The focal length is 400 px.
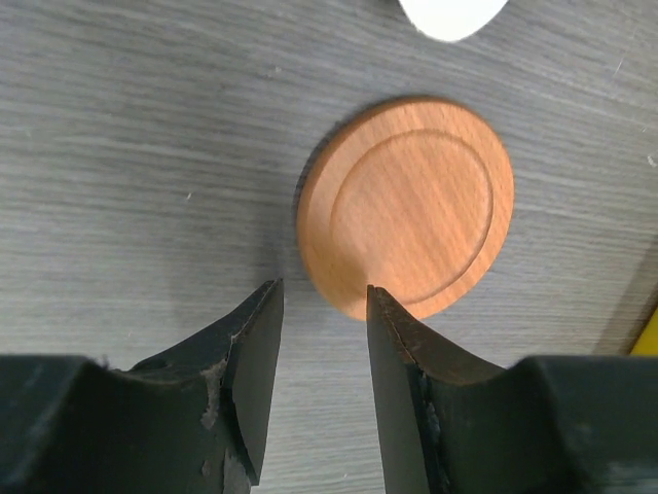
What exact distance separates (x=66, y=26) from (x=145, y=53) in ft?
0.063

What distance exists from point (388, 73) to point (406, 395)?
0.107 meters

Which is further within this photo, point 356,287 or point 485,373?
point 356,287

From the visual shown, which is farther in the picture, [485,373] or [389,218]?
[389,218]

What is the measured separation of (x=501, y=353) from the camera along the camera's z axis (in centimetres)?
20.7

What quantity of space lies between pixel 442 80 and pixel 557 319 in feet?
0.471

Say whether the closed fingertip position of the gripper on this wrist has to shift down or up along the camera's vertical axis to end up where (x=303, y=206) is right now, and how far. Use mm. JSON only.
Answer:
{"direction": "up", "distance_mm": 32}

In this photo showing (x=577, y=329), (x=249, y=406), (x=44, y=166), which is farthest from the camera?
(x=577, y=329)

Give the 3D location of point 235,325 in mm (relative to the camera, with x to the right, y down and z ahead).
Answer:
(-24, 20, 100)

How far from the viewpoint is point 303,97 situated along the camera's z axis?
5.14 inches

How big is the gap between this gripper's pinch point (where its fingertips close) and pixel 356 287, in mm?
14

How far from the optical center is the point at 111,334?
140 mm

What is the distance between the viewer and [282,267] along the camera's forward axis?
15.1 centimetres

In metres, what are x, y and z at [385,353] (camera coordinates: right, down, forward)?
(0.013, 0.026, 0.099)

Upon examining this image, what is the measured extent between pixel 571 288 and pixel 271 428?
163 millimetres

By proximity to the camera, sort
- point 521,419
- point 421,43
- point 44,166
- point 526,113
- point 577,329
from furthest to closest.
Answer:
point 577,329 → point 526,113 → point 421,43 → point 44,166 → point 521,419

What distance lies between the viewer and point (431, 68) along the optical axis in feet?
0.459

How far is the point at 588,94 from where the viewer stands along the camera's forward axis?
0.539 feet

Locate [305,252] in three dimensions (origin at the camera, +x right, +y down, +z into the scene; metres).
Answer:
(-0.009, 0.002, 0.145)

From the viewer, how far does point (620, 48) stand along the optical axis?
16.1 centimetres

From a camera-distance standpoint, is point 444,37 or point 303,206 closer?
point 444,37

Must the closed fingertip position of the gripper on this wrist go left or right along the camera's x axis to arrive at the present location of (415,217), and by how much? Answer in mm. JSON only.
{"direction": "right", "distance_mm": 35}

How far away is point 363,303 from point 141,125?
0.099 meters

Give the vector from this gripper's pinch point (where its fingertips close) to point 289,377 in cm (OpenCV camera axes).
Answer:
(-1.5, 3.7, 2.1)

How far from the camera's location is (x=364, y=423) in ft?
0.640

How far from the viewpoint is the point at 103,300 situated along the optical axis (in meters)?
0.135

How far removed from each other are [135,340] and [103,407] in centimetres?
11.5
